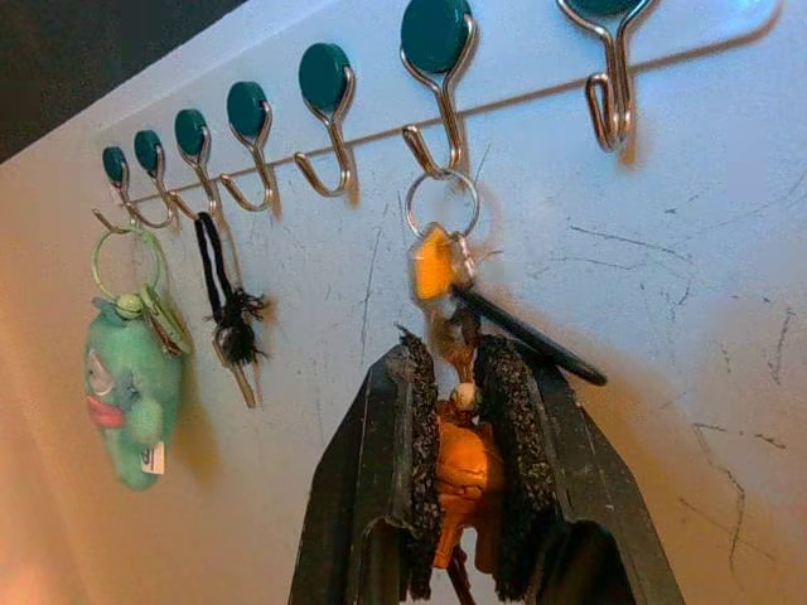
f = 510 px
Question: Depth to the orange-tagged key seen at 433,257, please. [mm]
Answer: 122

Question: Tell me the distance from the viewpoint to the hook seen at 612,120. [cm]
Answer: 10.0

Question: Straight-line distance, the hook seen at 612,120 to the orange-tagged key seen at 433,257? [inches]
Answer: 1.9

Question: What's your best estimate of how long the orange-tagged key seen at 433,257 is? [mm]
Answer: 18

